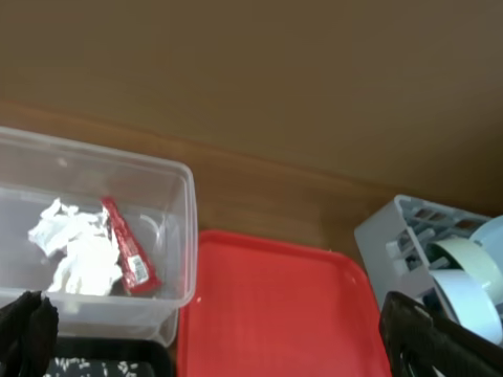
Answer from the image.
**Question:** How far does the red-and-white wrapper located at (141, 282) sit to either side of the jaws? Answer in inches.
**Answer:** 3.5 to the left

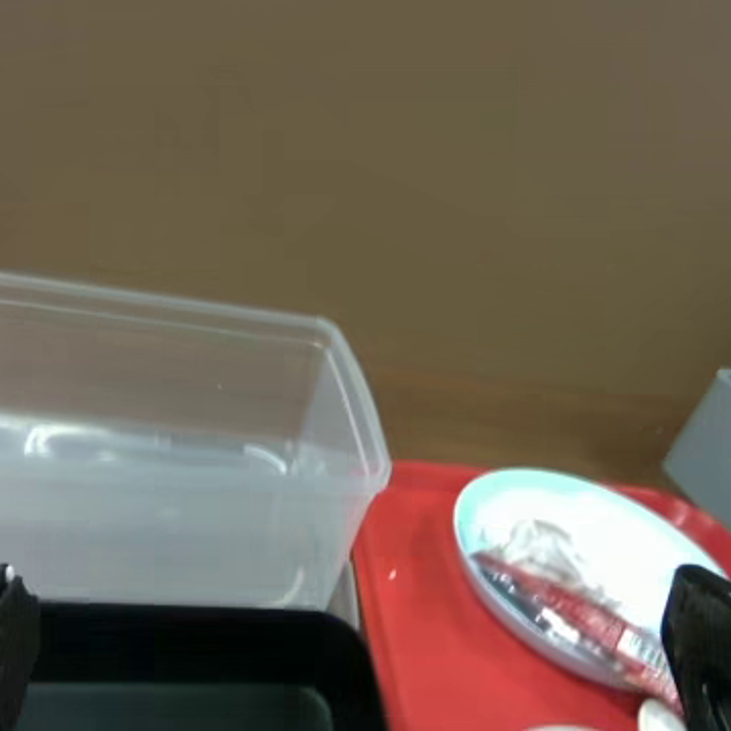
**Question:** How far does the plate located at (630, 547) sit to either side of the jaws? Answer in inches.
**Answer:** 7.8 to the right

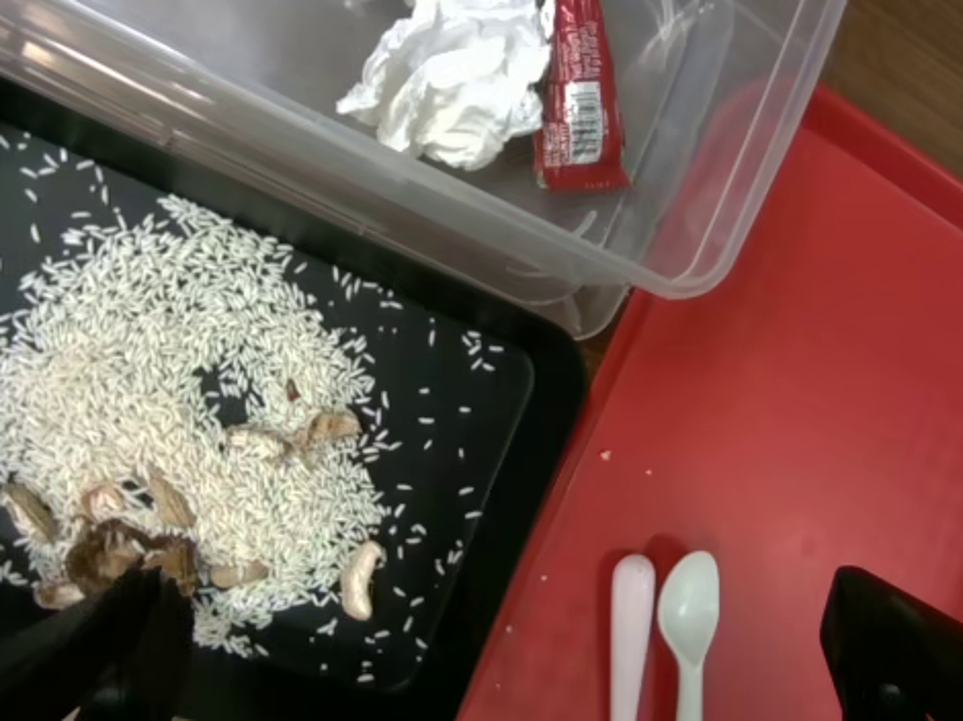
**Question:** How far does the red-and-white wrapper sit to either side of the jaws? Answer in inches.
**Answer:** 1.2 to the right

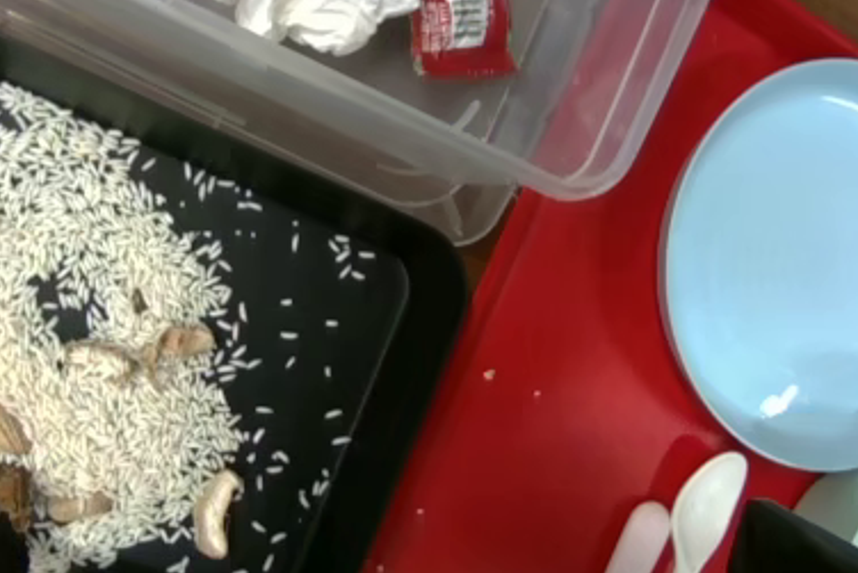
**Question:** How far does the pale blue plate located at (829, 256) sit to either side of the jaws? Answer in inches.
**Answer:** 8.5 to the right

